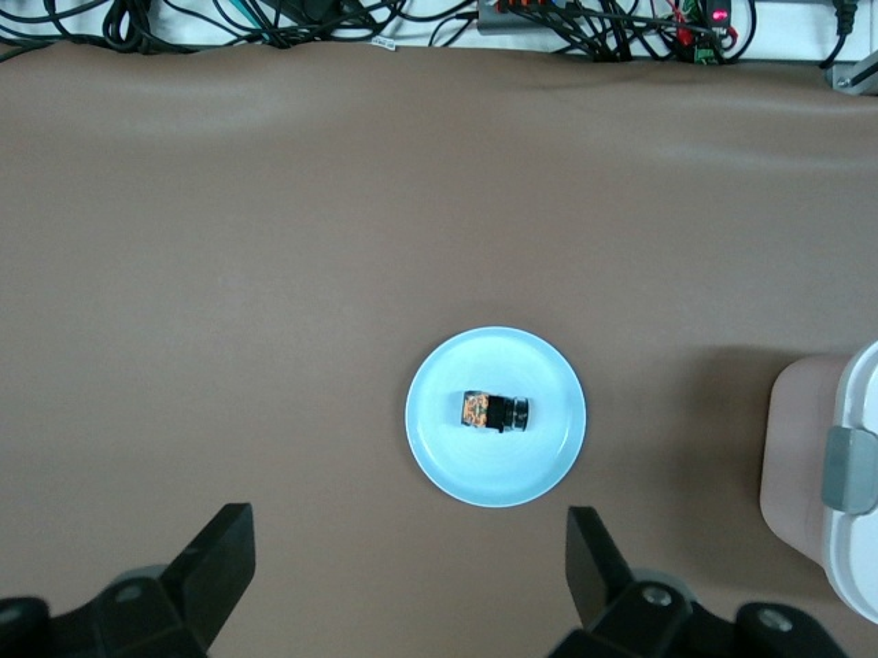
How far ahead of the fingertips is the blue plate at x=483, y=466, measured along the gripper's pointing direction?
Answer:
approx. 15.4 inches
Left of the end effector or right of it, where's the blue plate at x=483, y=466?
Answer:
right
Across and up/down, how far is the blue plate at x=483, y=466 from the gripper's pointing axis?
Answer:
2.0 inches to the right, then 4.4 inches down
